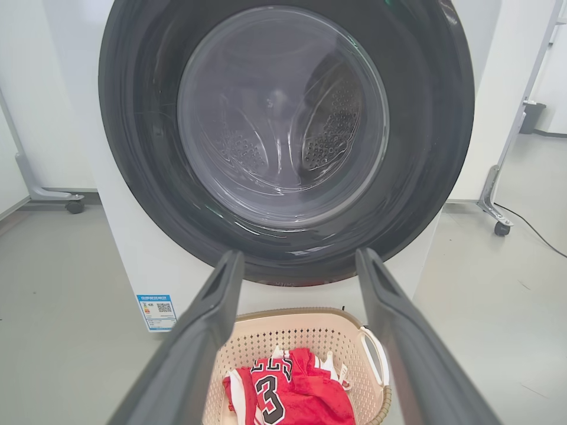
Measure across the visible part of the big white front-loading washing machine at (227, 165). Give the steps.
Physical span ≈ 51.8 cm
Edges: (91, 165), (461, 165)
Span in pixels = 461 − 91 = 370 px
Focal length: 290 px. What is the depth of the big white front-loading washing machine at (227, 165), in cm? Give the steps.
Depth = focal length × physical span / span in pixels = 290 × 51.8 / 370 = 40.6 cm
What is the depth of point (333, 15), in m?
0.34
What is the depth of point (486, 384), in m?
0.58
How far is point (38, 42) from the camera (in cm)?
81.2
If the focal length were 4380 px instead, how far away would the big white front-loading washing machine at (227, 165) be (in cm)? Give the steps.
Depth = focal length × physical span / span in pixels = 4380 × 51.8 / 370 = 613.2 cm
